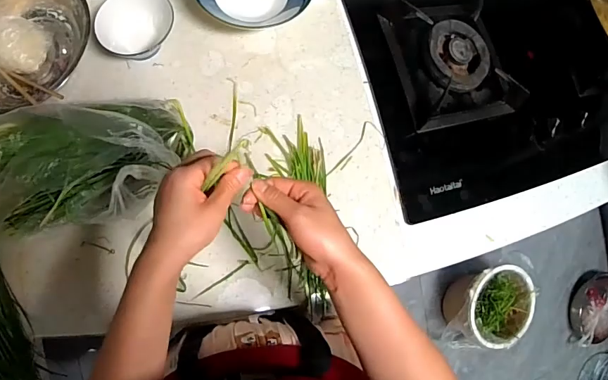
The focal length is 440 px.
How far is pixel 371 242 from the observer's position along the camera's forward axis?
668mm

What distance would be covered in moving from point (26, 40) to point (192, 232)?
1.649 ft

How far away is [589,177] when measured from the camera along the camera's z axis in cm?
76.7

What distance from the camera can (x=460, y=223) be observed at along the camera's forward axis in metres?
0.699

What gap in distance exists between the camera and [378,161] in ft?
2.277

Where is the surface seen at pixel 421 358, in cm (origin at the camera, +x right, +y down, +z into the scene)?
(12.3, 16.9, 40.2)

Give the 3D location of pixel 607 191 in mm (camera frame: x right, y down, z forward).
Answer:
(672, 31, 779)

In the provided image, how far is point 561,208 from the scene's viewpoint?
2.461 ft

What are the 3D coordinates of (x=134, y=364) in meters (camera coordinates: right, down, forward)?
(-0.145, 0.163, 0.350)

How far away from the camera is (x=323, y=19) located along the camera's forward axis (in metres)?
0.727

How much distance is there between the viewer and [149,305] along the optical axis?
356 mm

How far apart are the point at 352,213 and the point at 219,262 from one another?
0.214 m

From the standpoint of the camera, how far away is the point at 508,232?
711 millimetres

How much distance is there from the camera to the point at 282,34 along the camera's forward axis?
0.715 meters

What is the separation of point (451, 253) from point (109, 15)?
26.67 inches
